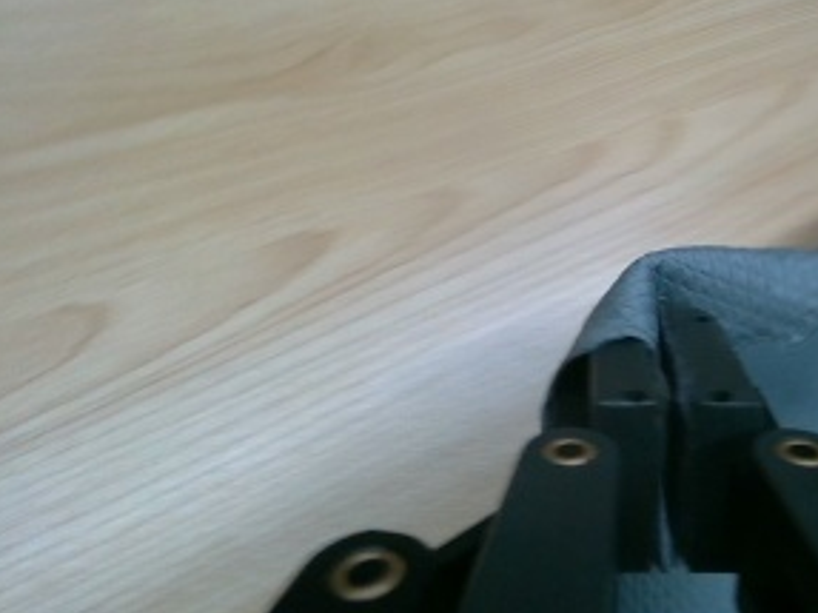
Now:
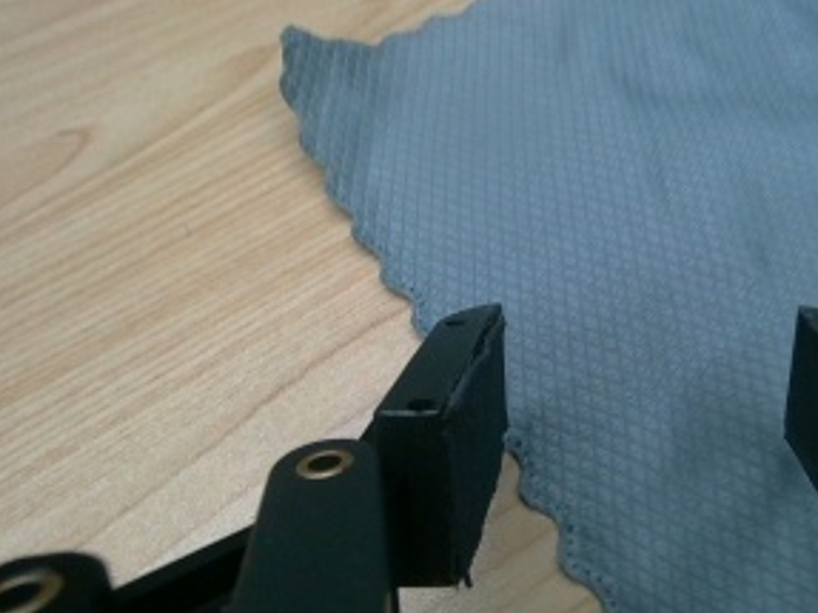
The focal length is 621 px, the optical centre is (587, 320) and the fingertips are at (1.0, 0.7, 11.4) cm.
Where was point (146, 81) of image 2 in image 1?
[175, 253]
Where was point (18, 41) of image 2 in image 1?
[13, 160]
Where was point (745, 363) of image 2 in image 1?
out of view
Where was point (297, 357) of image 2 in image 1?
out of view
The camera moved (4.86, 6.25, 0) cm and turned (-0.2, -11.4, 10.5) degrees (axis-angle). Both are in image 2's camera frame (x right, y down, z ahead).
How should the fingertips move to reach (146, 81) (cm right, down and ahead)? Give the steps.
Same point in image 1: (175, 253)
Lens distortion: small
Corrected for the turn = (175, 253) rotated by (0.2, 11.4, -10.5) degrees = (329, 316)
Shift in y = 316 - 81 = 235 px
Pixels from centre = 316 - 320 = -4 px
Depth = (focal length × move down - pixels from centre × move ahead) / shift = (621 × 6.25 - (-4) × 0) / 235 = (3881.25 - 0) / 235 = 3881.25 / 235 = 16.5 cm
Right of the camera ≈ -11.9 cm
Down from the camera ≈ -6.4 cm
Offset = (right, down, depth) - fingertips = (-11.9, -6.4, 16.5) - (1.0, 0.7, 11.4) = (-12.9, -7.1, 5.1) cm
Would closing now pinch that exact spot? no
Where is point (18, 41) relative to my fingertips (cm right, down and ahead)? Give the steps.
Same point in image 1: (13, 160)
Lens distortion: small
Corrected for the turn = (13, 160) rotated by (0.2, 11.4, -10.5) degrees = (192, 263)
Shift in y = 263 - 41 = 222 px
Pixels from centre = 263 - 320 = -57 px
Depth = (focal length × move down - pixels from centre × move ahead) / shift = (621 × 6.25 - (-57) × 0) / 222 = (3881.25 - 0) / 222 = 3881.25 / 222 = 17.5 cm
Right of the camera ≈ -16.2 cm
Down from the camera ≈ -7.9 cm
Offset = (right, down, depth) - fingertips = (-16.2, -7.9, 17.5) - (1.0, 0.7, 11.4) = (-17.2, -8.6, 6.1) cm
Would closing now pinch that exact spot? no
